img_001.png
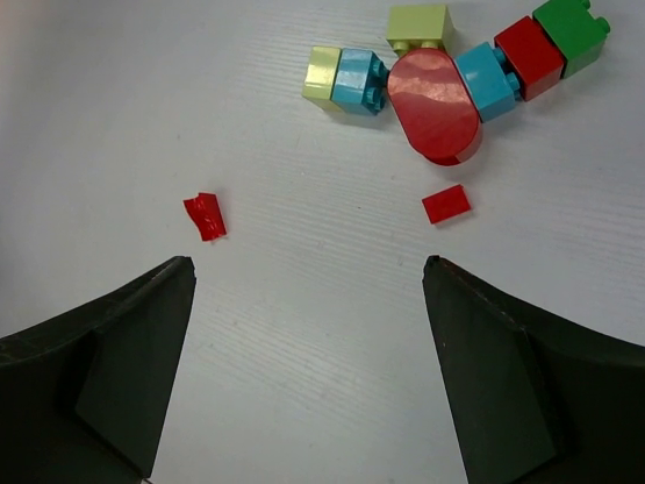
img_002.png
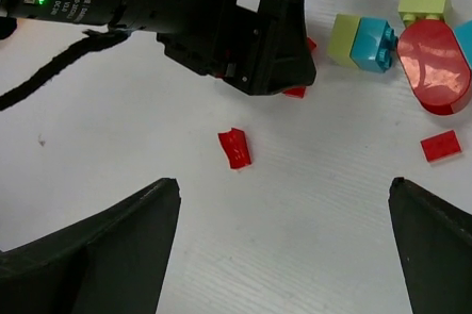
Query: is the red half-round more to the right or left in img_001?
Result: Right.
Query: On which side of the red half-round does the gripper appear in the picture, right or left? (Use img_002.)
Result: Left.
